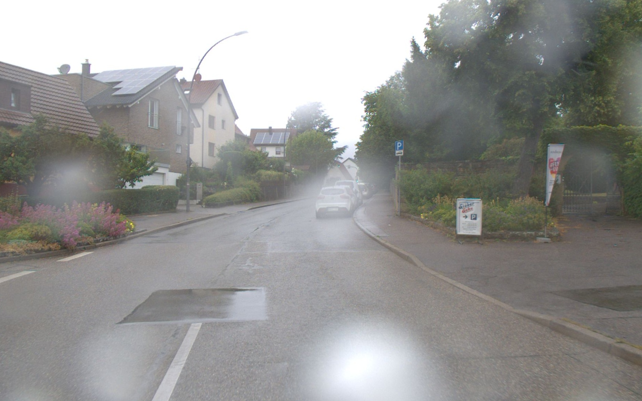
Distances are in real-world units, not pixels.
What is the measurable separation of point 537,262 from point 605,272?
4.73ft

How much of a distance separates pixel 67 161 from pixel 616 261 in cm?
2458

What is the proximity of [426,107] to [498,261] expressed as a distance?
17215 mm

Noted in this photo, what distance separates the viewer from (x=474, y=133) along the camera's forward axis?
90.7ft

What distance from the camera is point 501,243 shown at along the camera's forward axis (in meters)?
14.7

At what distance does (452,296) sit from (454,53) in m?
13.3

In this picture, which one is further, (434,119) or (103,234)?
(434,119)

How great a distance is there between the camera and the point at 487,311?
739 centimetres

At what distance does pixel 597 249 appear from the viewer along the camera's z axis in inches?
501

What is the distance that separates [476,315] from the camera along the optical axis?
713 cm

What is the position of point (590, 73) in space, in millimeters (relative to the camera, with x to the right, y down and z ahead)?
(9009, -4055, 19809)

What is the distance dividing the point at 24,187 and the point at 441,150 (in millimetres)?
20589

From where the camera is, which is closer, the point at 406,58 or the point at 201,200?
the point at 406,58

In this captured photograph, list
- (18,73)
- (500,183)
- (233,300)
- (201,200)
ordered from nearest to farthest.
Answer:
(233,300) → (500,183) → (18,73) → (201,200)

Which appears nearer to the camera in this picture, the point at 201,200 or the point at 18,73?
the point at 18,73

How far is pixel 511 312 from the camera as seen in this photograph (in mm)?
7307

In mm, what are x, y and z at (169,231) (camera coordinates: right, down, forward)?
(-5369, 1035, 21058)

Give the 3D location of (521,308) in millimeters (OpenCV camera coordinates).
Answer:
(2480, 1272, 7382)

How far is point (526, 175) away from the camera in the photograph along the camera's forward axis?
70.3 ft

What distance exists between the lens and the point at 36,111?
30929 mm

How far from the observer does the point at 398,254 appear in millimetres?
13411

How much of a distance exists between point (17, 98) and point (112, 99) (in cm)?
1363

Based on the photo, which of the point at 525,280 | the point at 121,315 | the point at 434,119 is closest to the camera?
the point at 121,315
